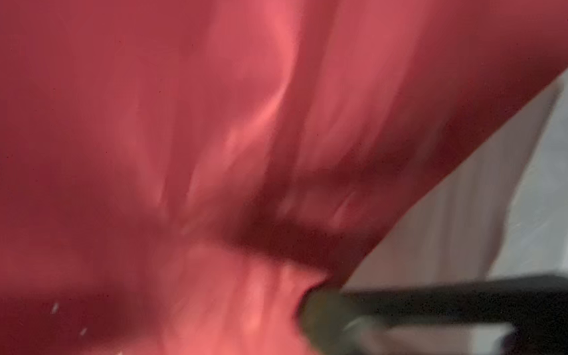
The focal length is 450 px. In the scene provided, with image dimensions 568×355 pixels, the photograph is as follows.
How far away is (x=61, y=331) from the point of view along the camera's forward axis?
0.10 metres

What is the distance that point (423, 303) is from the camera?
13.4cm

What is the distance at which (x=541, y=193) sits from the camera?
45.2 cm

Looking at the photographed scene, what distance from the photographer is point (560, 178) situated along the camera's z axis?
491mm

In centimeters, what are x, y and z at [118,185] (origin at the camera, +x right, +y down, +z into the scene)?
(-3.8, 0.2, 9.8)

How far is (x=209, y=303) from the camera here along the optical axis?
0.431ft

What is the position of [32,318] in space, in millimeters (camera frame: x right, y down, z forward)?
(-58, 31, 93)

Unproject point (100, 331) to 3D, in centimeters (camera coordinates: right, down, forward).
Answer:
(-4.7, 3.7, 10.7)

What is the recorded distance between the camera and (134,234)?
0.10 metres

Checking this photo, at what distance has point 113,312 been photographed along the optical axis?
0.11m

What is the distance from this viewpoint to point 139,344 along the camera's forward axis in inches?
4.58

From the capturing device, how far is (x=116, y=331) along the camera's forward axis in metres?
0.11
